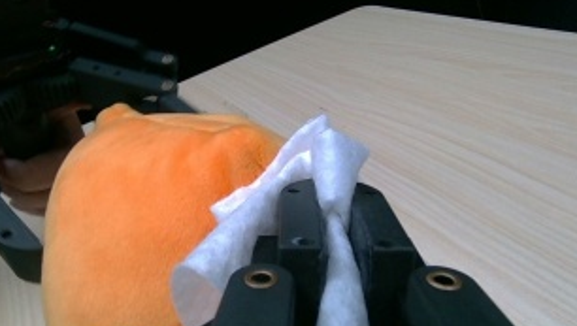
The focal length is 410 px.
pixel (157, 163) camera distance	14.6 centimetres
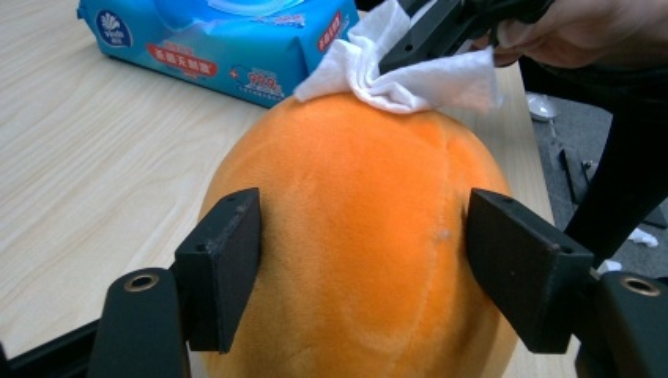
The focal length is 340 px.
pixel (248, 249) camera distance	8.3 centimetres
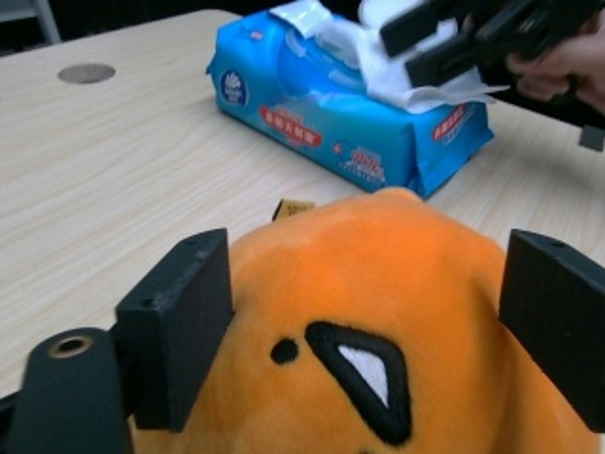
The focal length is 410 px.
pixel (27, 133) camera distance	32.4 centimetres
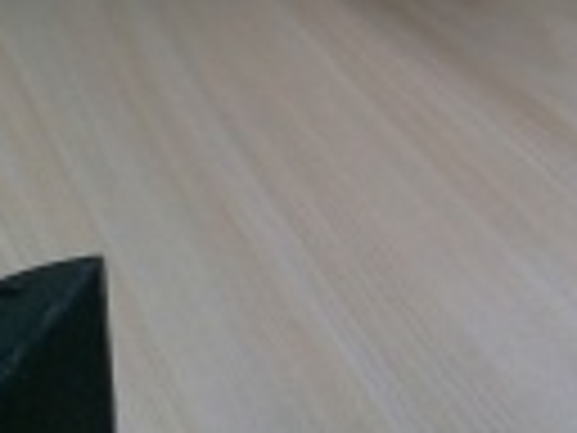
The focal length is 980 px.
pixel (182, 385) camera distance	21.0 centimetres
